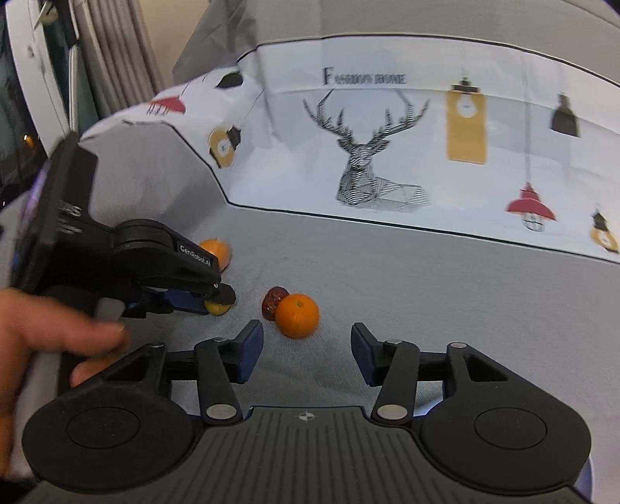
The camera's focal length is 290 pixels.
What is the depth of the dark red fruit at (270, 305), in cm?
26.6
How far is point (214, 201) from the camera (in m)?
0.378
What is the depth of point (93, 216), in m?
0.224
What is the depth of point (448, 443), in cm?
4.4
